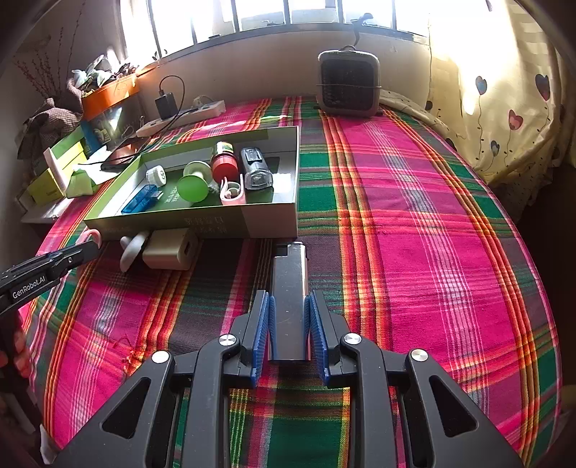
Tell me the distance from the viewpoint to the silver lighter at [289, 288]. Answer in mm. ~116 mm.
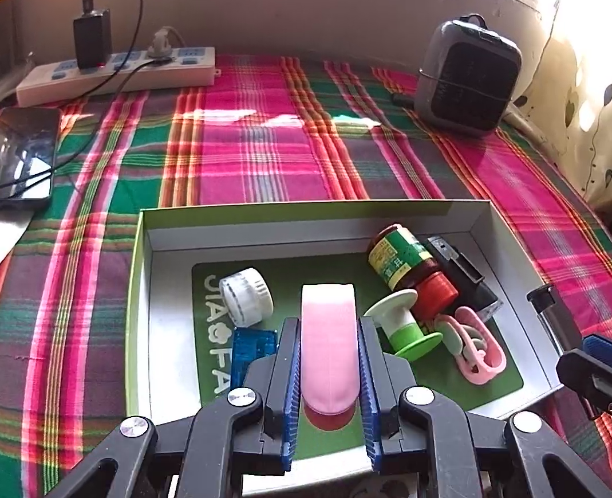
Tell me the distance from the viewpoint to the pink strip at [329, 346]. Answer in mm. ~104 mm.
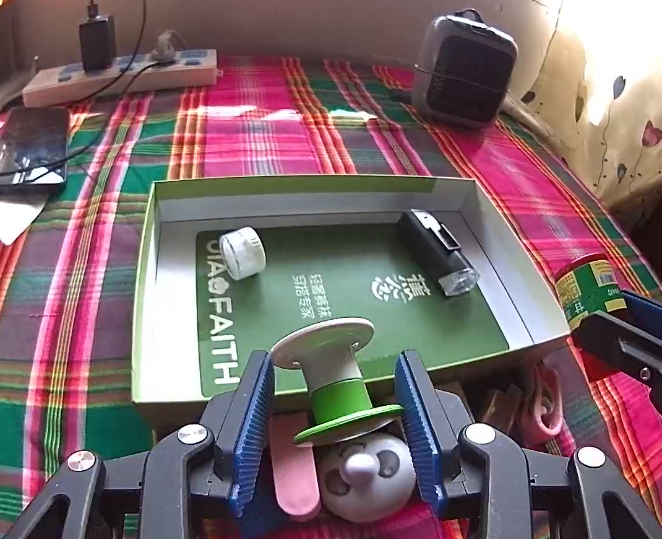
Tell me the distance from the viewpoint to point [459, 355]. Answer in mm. ~214 mm.
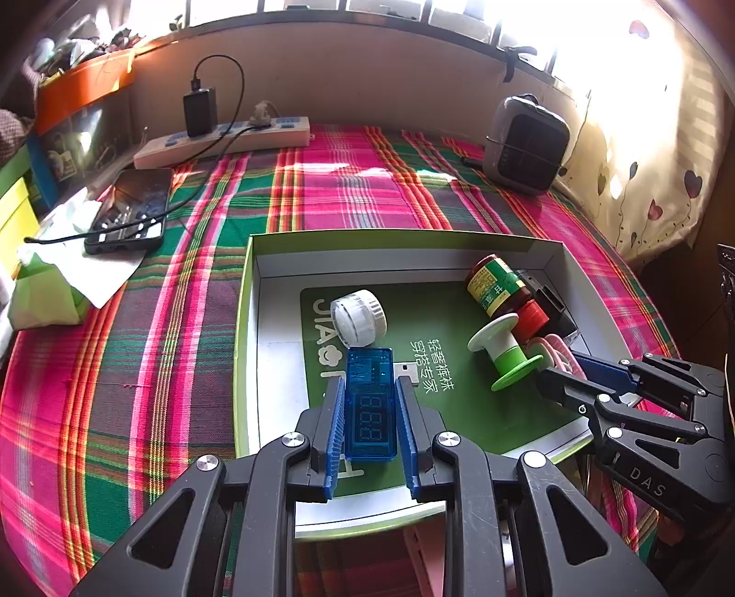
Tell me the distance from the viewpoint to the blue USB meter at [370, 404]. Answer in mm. ~116 mm.
